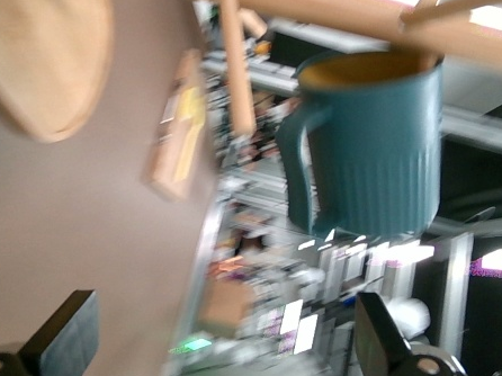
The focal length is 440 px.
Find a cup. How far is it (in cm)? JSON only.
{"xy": [376, 146], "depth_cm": 21.3}
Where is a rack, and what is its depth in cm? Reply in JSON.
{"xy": [16, 7], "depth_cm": 25.6}
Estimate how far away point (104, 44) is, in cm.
39.3
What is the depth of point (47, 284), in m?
0.422
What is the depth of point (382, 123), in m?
0.208
